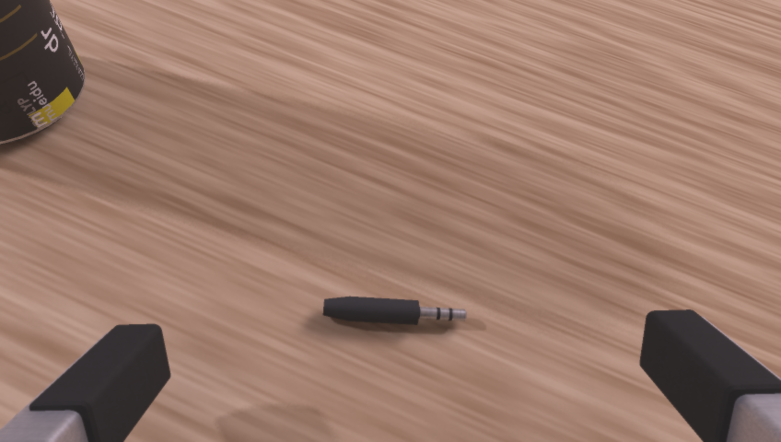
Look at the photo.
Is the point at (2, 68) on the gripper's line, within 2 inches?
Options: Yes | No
No
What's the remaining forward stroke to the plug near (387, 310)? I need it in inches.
1.1 inches
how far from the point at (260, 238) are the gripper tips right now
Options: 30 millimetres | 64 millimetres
64 millimetres
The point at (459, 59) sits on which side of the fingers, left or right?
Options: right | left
right
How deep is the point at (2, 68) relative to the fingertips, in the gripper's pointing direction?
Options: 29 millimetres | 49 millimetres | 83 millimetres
49 millimetres
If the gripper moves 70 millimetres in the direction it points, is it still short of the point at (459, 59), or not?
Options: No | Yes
Yes
